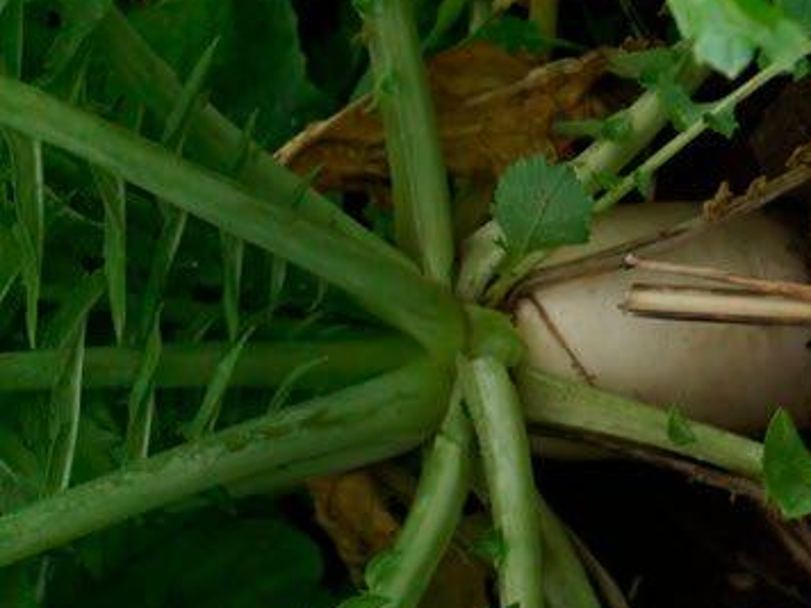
Camera-to-brown dried leaf at column 468, row 117 range?
Maybe 1114 mm.

